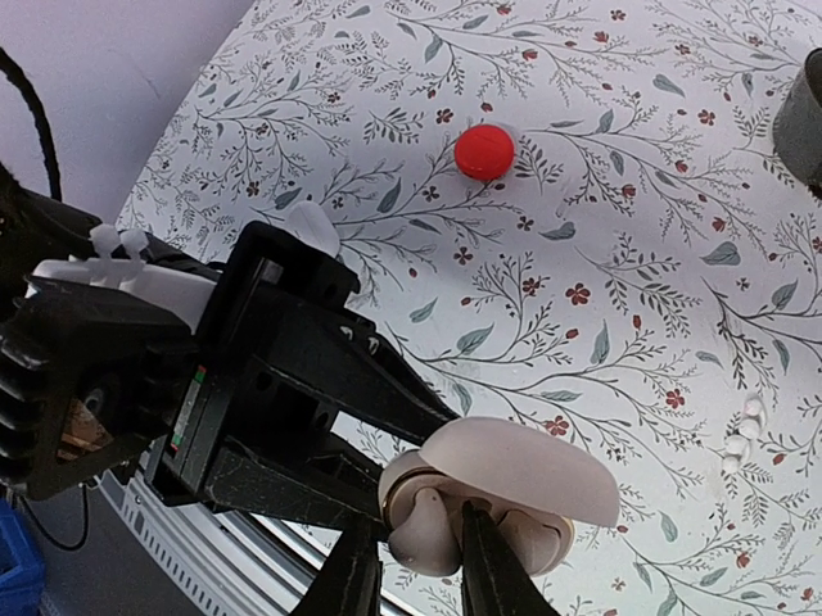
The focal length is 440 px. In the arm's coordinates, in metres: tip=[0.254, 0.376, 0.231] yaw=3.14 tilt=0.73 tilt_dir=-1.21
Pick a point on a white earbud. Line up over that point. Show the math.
White earbud: pixel (424, 546)
Where the gripper would land: (418, 528)
Offset right in the image ≈ 0.003 m
Offset up in the image ≈ -0.002 m
Image right, in the arm's axes = (cos(yaw), sin(yaw)) = (cos(3.14), sin(3.14)) = (-1.000, 0.002)
Image up, in the arm's axes = (-sin(yaw), cos(yaw)) = (-0.002, -1.000)
Move = offset right * image right + offset up * image up = 0.003 * (-1.000, 0.002) + (-0.002) * (-0.002, -1.000) = (-0.003, 0.002) m
New position = tip + move = (0.254, 0.376) + (-0.003, 0.002) = (0.251, 0.378) m
Length of the move = sqrt((-0.003)^2 + 0.002^2) = 0.004 m
Lined up before the move (within 0.02 m)? 0.004 < 0.02, so yes
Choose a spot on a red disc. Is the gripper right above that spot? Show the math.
Red disc: pixel (483, 153)
Where the gripper would land: (418, 528)
Offset right in the image ≈ -0.004 m
Offset up in the image ≈ 0.221 m
Image right, in the arm's axes = (cos(yaw), sin(yaw)) = (cos(3.14), sin(3.14)) = (-1.000, 0.002)
Image up, in the arm's axes = (-sin(yaw), cos(yaw)) = (-0.002, -1.000)
Move = offset right * image right + offset up * image up = -0.004 * (-1.000, 0.002) + 0.221 * (-0.002, -1.000) = (0.004, -0.221) m
New position = tip + move = (0.254, 0.376) + (0.004, -0.221) = (0.258, 0.155) m
Length of the move = sqrt(0.004^2 + (-0.221)^2) = 0.221 m
Lined up (within 0.02 m)? 0.221 >= 0.02, so no
